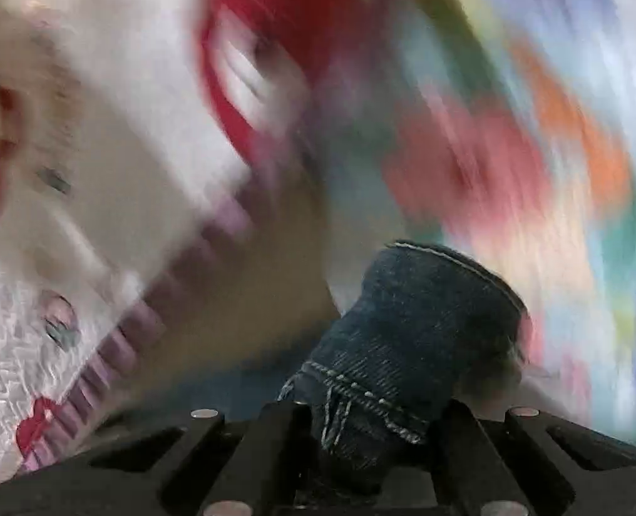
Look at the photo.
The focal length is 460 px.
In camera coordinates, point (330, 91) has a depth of 0.412 metres.
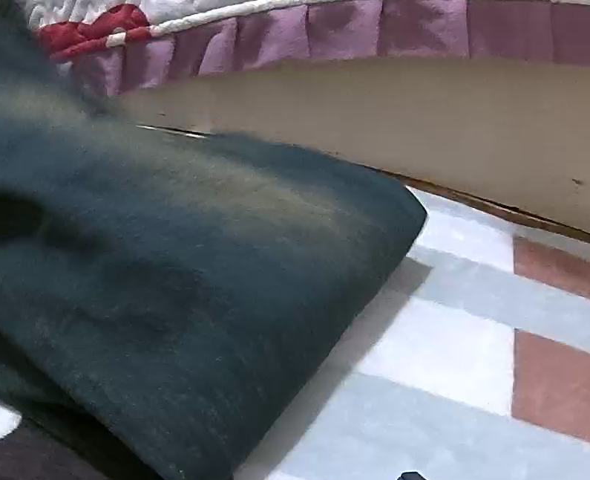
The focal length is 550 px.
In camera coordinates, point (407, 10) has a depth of 0.367 metres.
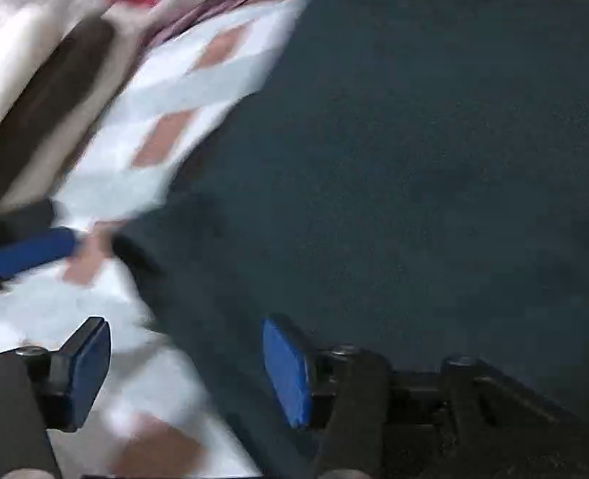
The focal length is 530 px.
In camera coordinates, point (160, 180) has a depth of 0.437 metres.
